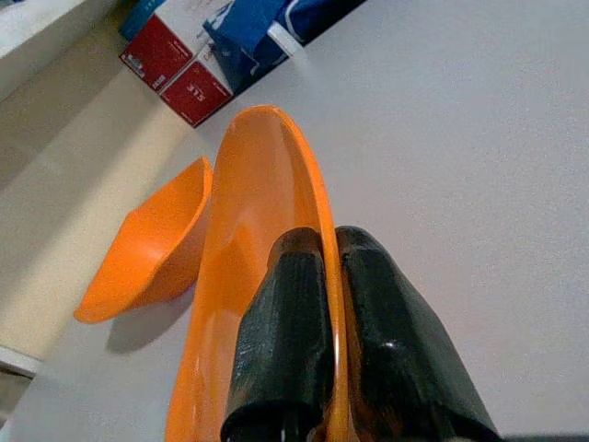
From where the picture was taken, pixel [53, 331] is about 56.2 cm away.
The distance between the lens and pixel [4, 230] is 55.7 cm.
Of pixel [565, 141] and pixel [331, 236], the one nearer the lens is pixel [331, 236].
